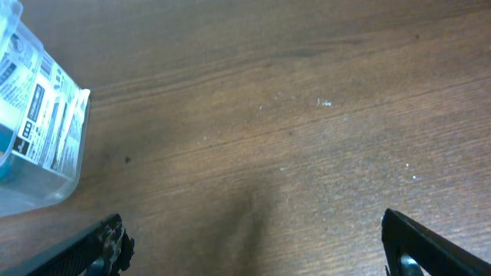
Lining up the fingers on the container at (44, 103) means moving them one hundred forty-five millimetres to the left and nineteen millimetres up.
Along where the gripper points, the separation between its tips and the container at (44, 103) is one hundred millimetres.
